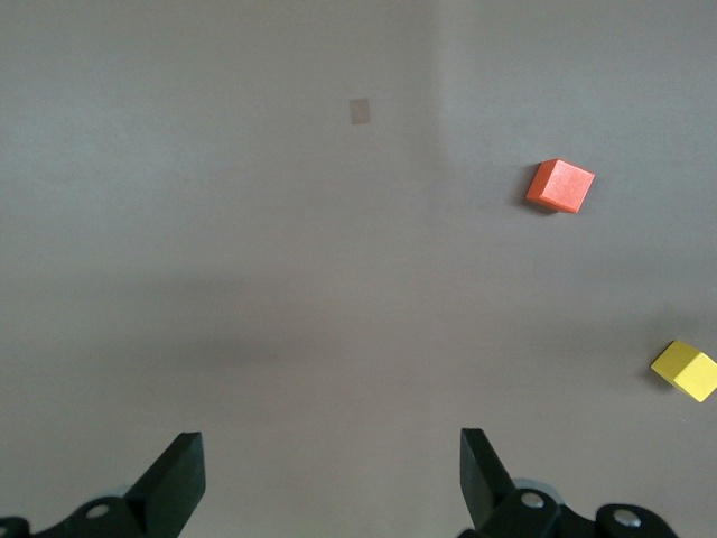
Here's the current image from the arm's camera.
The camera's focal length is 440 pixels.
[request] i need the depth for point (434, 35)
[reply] 513 mm
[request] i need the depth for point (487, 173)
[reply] 539 mm
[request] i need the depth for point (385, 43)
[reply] 515 mm
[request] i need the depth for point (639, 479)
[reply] 609 mm
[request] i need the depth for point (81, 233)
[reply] 557 mm
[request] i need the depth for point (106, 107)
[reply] 531 mm
